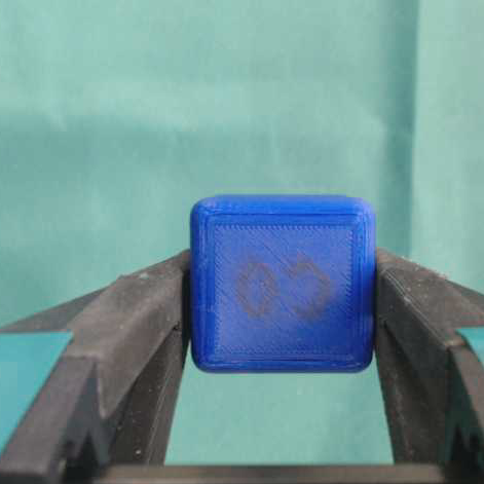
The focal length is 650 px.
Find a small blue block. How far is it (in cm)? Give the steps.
Location: (284, 262)
Edges: (191, 283), (372, 283)
Span in the image = 372 - 191 = 181 px
Real span ≈ 3.9 cm
Depth = focal length * real span / span in the image = 650 * 3.9 / 181 = 14.0 cm
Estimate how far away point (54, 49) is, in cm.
30.6
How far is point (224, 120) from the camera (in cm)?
31.2
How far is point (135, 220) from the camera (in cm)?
30.8
